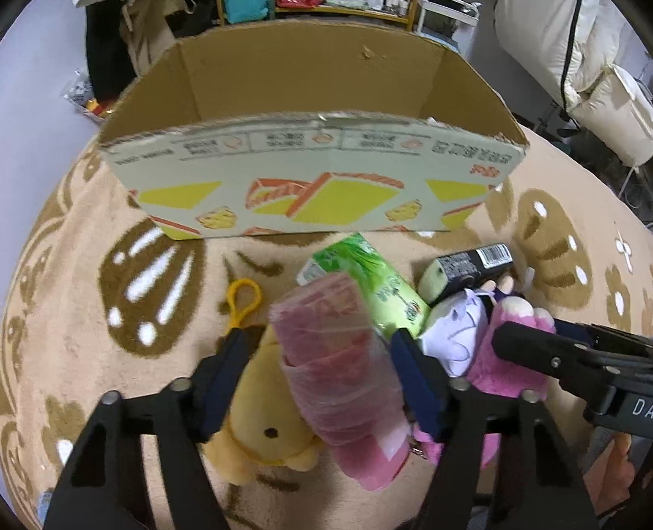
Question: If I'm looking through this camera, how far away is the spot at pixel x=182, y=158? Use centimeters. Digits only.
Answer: 10.2

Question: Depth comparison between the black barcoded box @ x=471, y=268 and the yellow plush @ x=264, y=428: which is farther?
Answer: black barcoded box

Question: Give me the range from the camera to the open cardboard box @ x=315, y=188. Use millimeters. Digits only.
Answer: 142

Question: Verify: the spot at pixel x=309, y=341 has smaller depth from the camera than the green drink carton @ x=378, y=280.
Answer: yep

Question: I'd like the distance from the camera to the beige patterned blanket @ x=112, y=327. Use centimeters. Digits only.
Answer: 15.5

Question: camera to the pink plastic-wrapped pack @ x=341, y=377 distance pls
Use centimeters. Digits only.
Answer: 10.4

